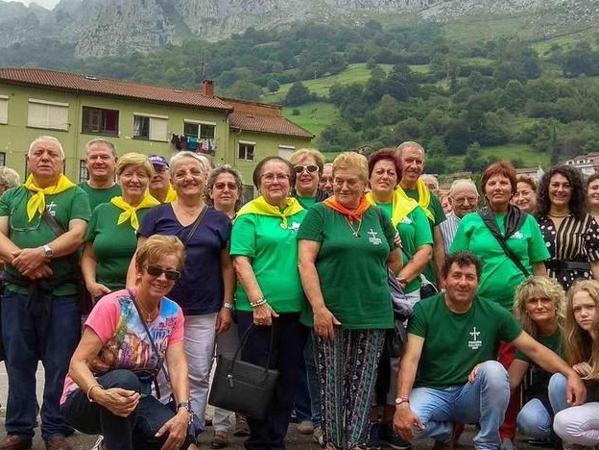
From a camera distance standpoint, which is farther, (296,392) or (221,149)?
(221,149)

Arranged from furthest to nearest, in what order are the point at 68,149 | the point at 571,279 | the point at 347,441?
the point at 68,149 → the point at 571,279 → the point at 347,441

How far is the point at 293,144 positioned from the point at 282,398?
49354 mm

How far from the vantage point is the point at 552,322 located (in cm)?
532

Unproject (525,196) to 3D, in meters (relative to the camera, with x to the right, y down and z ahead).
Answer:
(1.97, -0.25, 6.65)

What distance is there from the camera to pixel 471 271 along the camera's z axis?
5.09 meters

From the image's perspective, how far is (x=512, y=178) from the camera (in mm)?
5758

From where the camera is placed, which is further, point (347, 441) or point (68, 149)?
point (68, 149)

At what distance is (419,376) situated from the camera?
5321mm

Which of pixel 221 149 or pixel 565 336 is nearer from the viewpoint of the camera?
pixel 565 336

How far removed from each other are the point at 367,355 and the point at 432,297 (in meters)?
0.73

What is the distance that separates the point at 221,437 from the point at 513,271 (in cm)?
244

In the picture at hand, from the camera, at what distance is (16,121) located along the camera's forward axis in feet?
146

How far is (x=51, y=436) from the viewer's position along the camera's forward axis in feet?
17.2

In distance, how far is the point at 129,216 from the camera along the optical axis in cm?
539

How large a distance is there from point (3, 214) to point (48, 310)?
75cm

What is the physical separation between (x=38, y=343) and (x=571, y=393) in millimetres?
3585

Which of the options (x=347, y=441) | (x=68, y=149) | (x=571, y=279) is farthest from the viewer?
(x=68, y=149)

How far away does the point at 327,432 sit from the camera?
4.86 meters

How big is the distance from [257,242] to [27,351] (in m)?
1.78

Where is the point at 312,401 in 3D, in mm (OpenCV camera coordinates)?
(100, 1355, 5902)

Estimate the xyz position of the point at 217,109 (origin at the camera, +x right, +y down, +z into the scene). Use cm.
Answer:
(-532, -750, 4983)

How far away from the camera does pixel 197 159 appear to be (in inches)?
210
